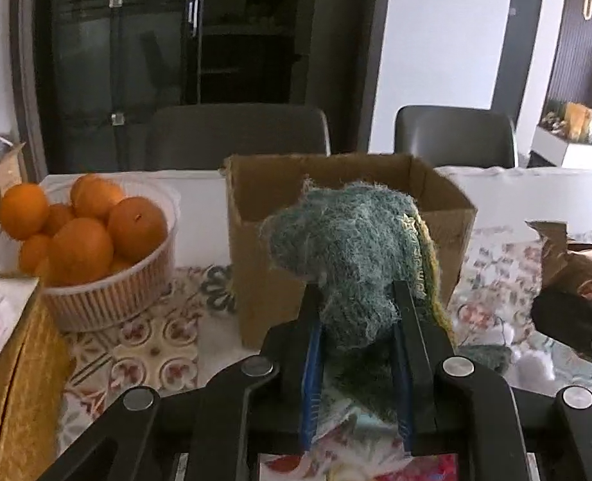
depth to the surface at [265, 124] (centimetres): 73.0
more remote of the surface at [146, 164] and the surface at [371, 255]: surface at [146, 164]
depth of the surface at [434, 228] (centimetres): 33.9
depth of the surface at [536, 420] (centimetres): 6.2
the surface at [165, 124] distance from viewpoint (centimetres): 70.5
